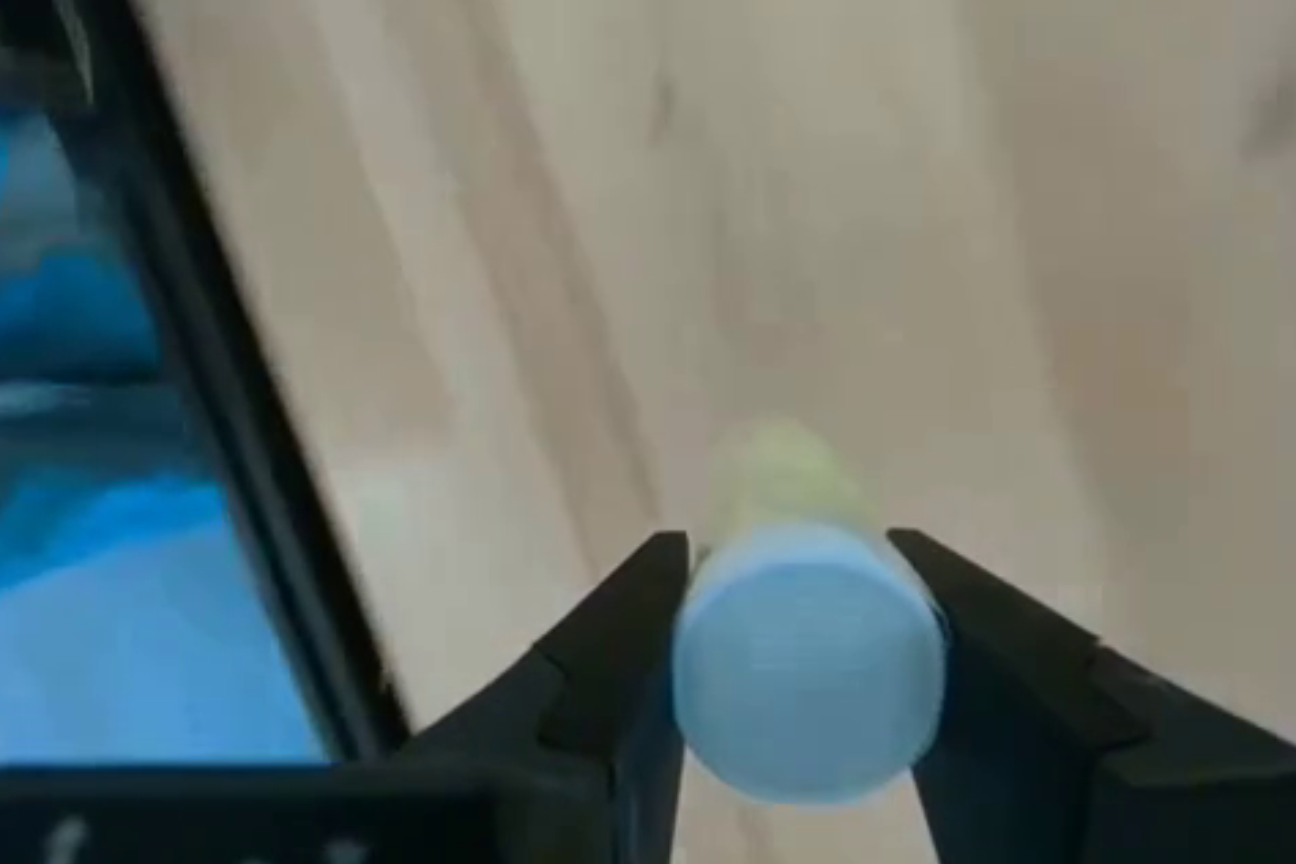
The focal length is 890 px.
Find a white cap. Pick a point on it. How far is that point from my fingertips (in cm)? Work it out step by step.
Where the fingertips would meet: at (795, 568), depth ≈ 10.9 cm
White cap: at (805, 663), depth ≈ 7.9 cm
Ahead = object depth − fingertip depth = 7.9 − 10.9 = -3.0 cm
Right of the fingertips ≈ -0.2 cm
Down from the fingertips ≈ 0.3 cm
Distance = √(ahead² + right² + down²) = √((-3.0)² + (-0.2)² + 0.3²) = 3.0 cm
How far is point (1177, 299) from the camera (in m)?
0.177
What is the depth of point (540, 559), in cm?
22.9
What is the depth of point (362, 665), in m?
0.252
